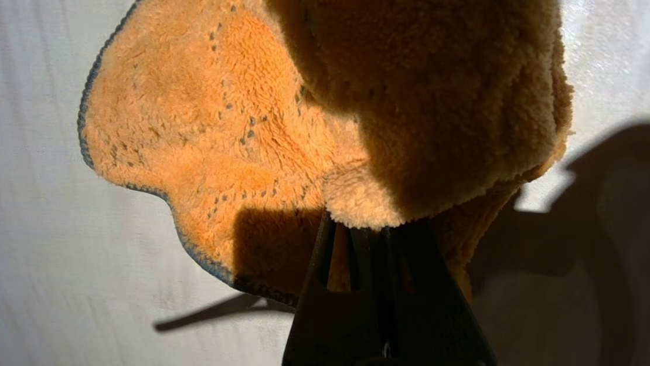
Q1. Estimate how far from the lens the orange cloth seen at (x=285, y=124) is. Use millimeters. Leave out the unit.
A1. 116

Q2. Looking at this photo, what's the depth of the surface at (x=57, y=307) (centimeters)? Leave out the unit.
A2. 20.4

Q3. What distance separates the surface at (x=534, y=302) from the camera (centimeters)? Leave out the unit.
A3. 14.0

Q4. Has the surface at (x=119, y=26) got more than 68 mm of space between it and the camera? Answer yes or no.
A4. Yes.

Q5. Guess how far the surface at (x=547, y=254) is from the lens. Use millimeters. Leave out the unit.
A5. 132

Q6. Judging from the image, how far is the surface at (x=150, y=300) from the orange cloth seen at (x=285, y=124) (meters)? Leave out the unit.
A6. 0.124

